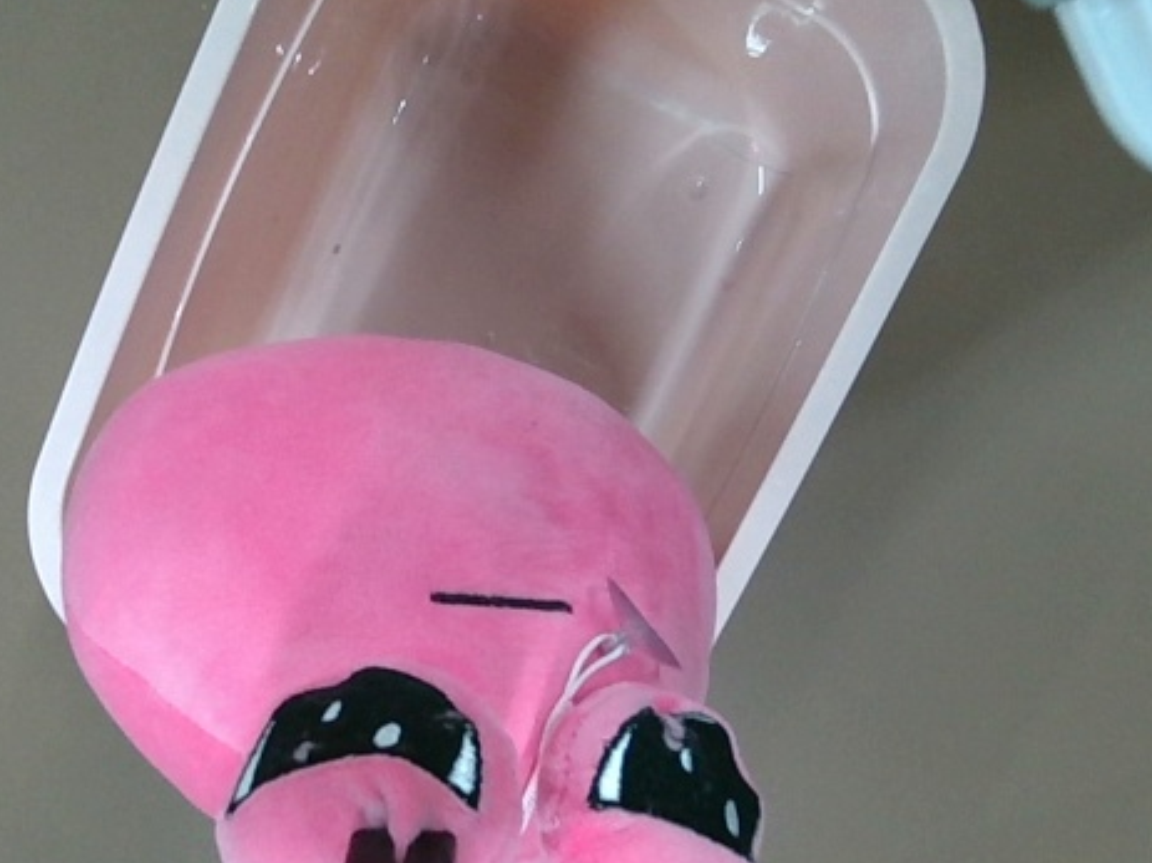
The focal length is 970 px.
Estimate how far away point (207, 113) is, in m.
0.31
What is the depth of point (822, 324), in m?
0.34
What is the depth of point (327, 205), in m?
0.44
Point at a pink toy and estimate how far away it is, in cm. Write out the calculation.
Location: (391, 585)
Opposite edges: (66, 598), (704, 674)
Size in pixels = sqrt((704 - 66)^2 + (674 - 598)^2) = 643 px
Actual size: about 13.8 cm
Distance from the camera = focal length * actual size / size in pixels = 970 * 13.8 / 643 = 20.8 cm
